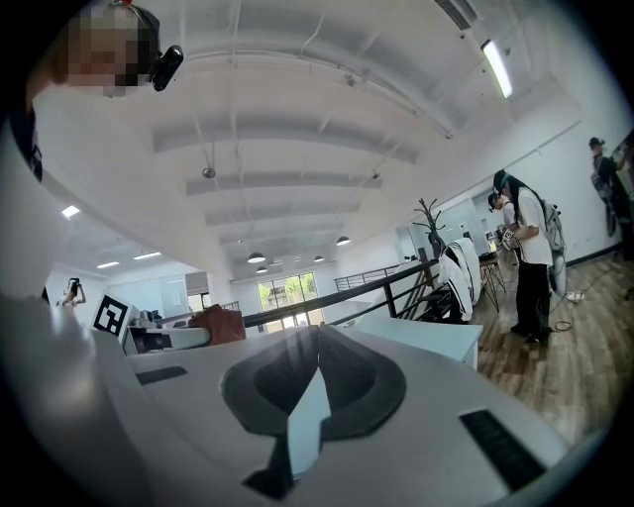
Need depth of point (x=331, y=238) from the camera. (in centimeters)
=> The camera is 737.4 centimeters from point (x=331, y=238).
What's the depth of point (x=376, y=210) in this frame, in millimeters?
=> The camera is 5329 millimeters from point (x=376, y=210).
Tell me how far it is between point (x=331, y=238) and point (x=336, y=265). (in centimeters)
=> My estimate is 142.7 centimeters.
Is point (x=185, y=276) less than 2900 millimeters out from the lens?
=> No.
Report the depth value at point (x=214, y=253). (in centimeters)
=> Around 496.3 centimeters.
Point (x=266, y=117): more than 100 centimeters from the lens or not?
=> Yes.
